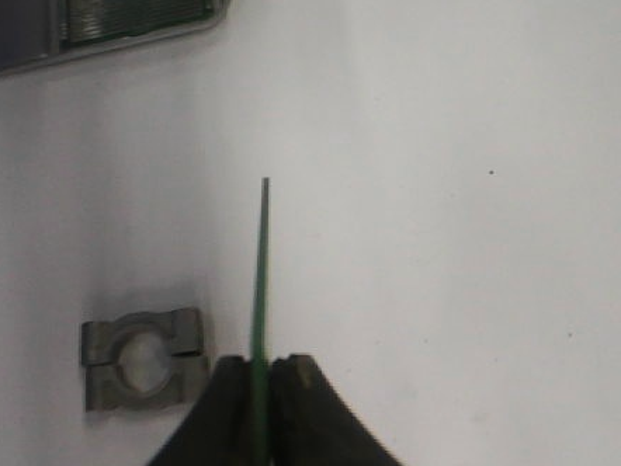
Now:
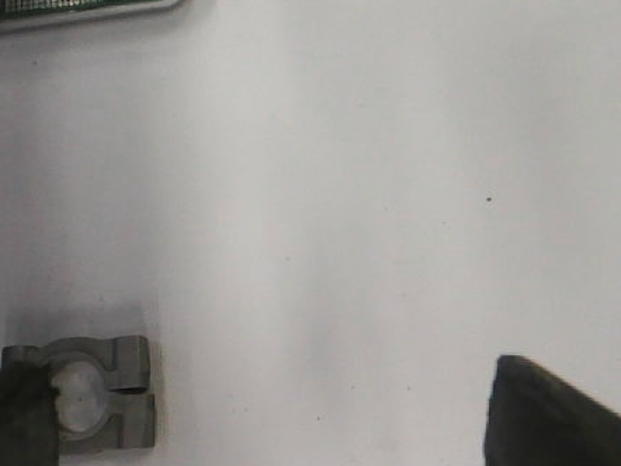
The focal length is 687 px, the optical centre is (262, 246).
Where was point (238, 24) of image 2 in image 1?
[267, 38]
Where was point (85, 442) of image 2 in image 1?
[151, 400]
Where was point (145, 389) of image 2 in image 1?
[200, 352]
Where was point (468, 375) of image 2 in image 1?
[481, 330]
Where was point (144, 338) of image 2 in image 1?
[197, 310]
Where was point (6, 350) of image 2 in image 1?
[84, 326]
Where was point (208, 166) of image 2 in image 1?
[247, 162]
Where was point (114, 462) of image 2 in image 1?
[177, 416]
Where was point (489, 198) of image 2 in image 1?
[491, 172]
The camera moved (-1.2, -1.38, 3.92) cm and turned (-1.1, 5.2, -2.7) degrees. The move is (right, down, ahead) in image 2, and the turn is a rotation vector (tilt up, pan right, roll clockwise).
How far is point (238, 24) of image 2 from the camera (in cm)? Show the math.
Match in image 1: (267, 38)
Lens distortion: small
Without the rotation = (267, 38) rotated by (1.1, -5.2, 2.7) degrees = (215, 22)
Disparity in x = 215 - 238 = -23 px
Pixels from centre = 215 - 262 = -47 px
Depth = (focal length * move right - pixels from centre * move ahead) / disparity = (687 * (-1.2) - (-47) * 3.92) / (-23) = (-824.4 - (-184.24)) / (-23) = -640.16 / (-23) = 27.8 cm
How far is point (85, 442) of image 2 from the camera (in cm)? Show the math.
Match in image 1: (151, 400)
Lens distortion: small
Without the rotation = (151, 400) rotated by (1.1, -5.2, 2.7) degrees = (80, 382)
Disparity in y = 382 - 442 = -60 px
Pixels from centre = 382 - 246 = 136 px
Depth = (focal length * move down - pixels from centre * move ahead) / disparity = (687 * (-1.38) - 136 * 3.92) / (-60) = (-948.06 - 533.12) / (-60) = -1481.18 / (-60) = 24.7 cm
